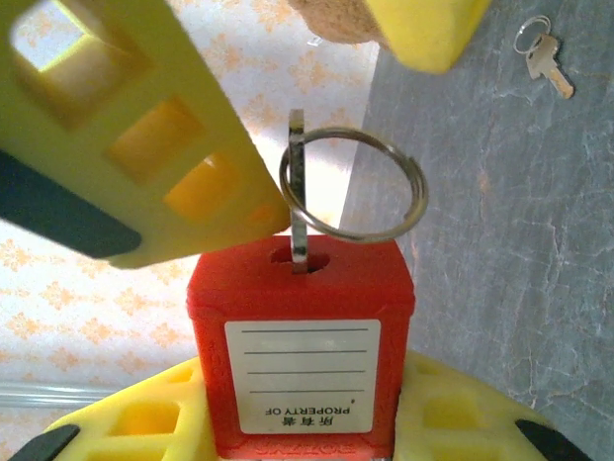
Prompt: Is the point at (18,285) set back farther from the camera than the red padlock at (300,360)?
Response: Yes.

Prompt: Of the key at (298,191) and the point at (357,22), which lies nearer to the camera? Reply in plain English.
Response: The key at (298,191).

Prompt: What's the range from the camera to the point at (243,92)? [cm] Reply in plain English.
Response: I'd say 56.4 centimetres.

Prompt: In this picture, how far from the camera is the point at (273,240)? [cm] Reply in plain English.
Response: I'd estimate 7.8 centimetres.

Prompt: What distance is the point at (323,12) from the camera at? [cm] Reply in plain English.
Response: That's 33.6 centimetres.

